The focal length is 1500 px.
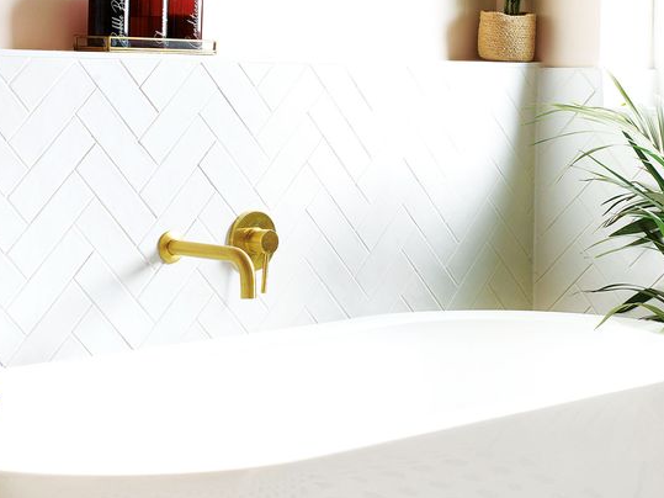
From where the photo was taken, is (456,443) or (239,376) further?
(239,376)

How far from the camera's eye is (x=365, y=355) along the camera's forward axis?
3.27 metres

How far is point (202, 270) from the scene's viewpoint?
316 centimetres

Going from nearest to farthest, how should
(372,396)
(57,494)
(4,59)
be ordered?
(57,494)
(4,59)
(372,396)

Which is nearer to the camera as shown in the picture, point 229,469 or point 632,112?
point 229,469

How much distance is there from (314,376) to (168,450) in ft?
1.30

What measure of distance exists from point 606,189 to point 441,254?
1.48 feet

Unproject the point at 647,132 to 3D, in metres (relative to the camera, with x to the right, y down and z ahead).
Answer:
(0.74, -0.27, 3.54)

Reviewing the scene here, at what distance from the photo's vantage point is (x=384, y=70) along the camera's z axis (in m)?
3.51

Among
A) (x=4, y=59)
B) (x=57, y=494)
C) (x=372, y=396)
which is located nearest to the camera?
(x=57, y=494)

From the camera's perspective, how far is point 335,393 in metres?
3.21

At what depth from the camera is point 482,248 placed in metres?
3.77

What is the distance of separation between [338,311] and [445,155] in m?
0.50

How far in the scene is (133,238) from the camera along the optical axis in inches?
119

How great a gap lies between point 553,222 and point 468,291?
0.31 metres

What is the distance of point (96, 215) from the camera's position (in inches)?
116

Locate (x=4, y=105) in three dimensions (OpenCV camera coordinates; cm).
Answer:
(-61, -27, 278)

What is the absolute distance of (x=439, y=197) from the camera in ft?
12.0

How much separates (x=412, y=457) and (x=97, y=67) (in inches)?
42.2

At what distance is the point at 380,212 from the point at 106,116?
821 millimetres

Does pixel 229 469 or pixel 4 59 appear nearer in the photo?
pixel 229 469

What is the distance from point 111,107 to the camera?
2950 mm

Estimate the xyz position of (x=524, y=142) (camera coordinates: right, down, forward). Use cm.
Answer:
(49, -27, 387)
